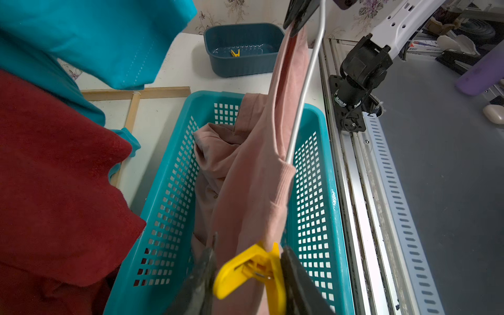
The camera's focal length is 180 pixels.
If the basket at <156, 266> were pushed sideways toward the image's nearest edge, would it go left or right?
left
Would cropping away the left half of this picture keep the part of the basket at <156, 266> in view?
no
